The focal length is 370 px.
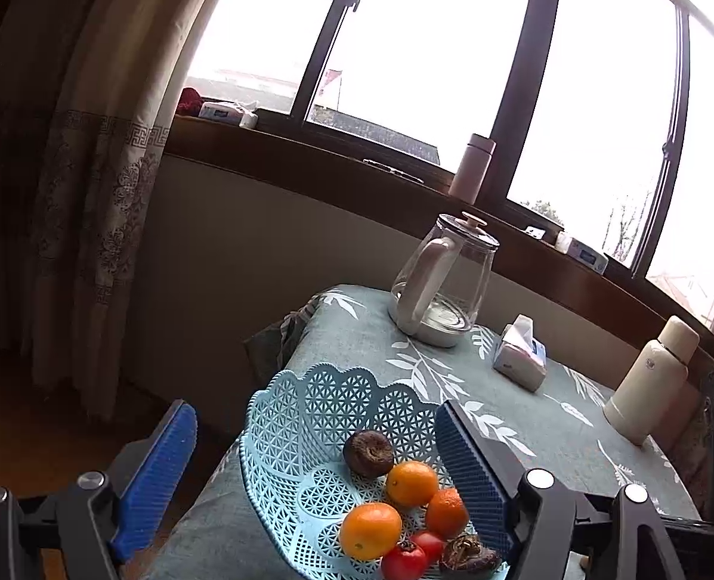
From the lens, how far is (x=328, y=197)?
811mm

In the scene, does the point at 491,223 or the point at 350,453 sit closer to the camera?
the point at 350,453

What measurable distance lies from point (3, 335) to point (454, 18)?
5.883 ft

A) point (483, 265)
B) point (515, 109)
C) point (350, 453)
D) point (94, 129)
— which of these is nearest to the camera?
point (350, 453)

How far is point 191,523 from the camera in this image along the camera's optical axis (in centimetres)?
18.1

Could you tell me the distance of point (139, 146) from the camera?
68.7 cm

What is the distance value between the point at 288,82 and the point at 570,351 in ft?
3.348

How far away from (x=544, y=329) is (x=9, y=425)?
5.010 feet

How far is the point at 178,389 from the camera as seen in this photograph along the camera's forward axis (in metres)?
1.005

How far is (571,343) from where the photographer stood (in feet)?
2.714

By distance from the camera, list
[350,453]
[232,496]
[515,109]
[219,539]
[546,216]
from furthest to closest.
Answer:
[546,216], [515,109], [350,453], [232,496], [219,539]

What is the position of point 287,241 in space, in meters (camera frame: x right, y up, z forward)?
(-0.162, 0.115, 0.846)

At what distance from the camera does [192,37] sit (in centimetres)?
66.2

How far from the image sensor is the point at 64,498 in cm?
5.2

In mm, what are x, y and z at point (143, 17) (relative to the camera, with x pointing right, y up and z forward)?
(-494, 694, 606)

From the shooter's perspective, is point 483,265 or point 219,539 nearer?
point 219,539

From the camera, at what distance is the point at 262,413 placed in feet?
0.719

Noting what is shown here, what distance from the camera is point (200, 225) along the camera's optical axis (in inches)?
33.74

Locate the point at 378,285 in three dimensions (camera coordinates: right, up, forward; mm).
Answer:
(50, 11, 851)

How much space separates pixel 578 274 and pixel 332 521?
82.6 centimetres

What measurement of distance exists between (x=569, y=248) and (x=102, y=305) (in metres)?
1.162

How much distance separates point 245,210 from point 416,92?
0.545 metres

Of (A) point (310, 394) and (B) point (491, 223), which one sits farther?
(B) point (491, 223)
